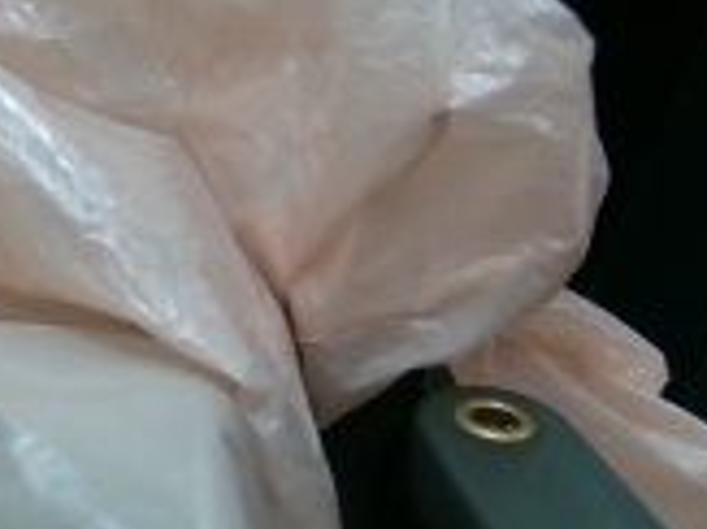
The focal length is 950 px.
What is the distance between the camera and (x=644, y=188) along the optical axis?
169.4 centimetres

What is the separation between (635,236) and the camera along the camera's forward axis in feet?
5.616

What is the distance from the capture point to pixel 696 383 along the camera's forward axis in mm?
1627

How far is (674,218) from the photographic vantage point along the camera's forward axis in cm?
166.0
